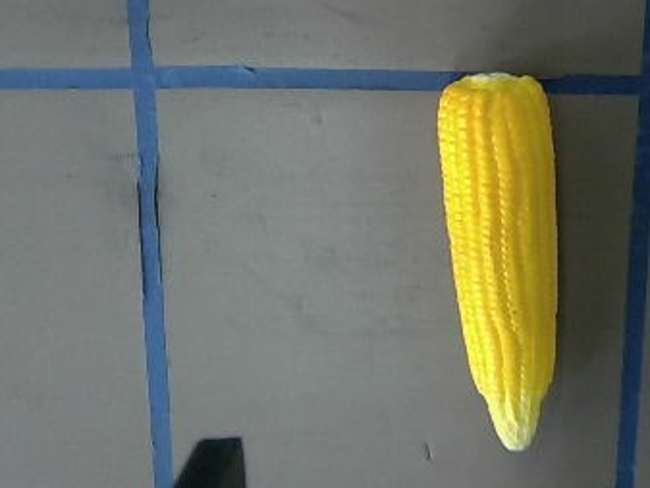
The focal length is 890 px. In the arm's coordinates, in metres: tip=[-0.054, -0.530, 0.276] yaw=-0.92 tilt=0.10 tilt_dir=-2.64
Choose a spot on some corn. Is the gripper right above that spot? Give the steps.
Corn: pixel (498, 162)
Where the gripper would land: (477, 163)
Offset right in the picture ≈ 0.009 m
Offset up in the picture ≈ 0.001 m
Picture right, in the arm's axes = (cos(yaw), sin(yaw)) = (cos(-0.92), sin(-0.92)) = (0.606, -0.796)
Picture up, in the arm's axes = (-sin(yaw), cos(yaw)) = (0.796, 0.606)
Move = offset right · picture right + offset up · picture up = 0.009 · (0.606, -0.796) + 0.001 · (0.796, 0.606) = (0.006, -0.007) m
Goal = tip + move = (-0.054, -0.530) + (0.006, -0.007) = (-0.048, -0.537) m
Distance to move = √(0.006² + (-0.007)²) = 0.009 m
Lined up (within 0.02 m)? 0.009 < 0.02, so yes
